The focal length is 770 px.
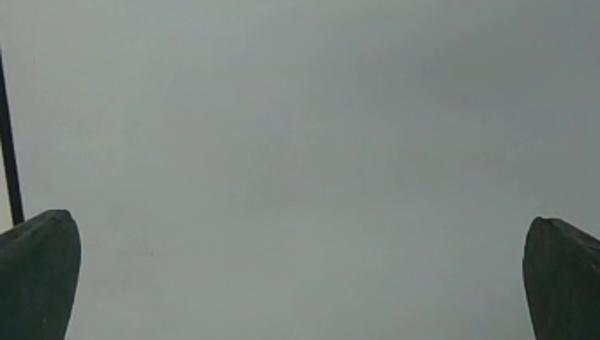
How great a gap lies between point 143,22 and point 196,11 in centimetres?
2.3

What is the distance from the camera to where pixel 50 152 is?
1.086 feet

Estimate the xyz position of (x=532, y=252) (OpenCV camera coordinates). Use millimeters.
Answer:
(43, 15, 141)

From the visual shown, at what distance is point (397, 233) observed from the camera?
0.309 metres

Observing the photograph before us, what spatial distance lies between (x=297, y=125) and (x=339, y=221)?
4.4 cm

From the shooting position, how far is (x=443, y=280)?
1.025 feet

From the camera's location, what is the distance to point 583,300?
4.50 inches

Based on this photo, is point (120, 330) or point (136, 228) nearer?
point (136, 228)

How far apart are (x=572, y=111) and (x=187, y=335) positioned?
196mm

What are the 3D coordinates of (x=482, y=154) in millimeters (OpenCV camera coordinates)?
(68, -6, 285)

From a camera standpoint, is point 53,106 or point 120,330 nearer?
point 53,106

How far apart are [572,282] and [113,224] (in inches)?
9.97

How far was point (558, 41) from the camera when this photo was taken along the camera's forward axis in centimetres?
26.1

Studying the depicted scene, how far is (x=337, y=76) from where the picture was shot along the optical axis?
11.29 inches

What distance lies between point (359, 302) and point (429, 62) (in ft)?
0.361

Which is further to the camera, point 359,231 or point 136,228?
point 136,228

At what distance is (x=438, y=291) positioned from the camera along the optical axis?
0.315 m

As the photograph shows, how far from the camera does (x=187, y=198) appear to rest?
0.325 meters

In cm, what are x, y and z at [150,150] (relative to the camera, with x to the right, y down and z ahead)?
(-6.2, -0.8, 31.9)

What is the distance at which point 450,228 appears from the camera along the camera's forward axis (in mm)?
301

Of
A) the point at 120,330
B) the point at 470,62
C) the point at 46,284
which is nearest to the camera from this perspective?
the point at 46,284

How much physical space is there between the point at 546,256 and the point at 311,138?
17.4 centimetres

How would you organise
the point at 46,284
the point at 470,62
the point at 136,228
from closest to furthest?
the point at 46,284
the point at 470,62
the point at 136,228
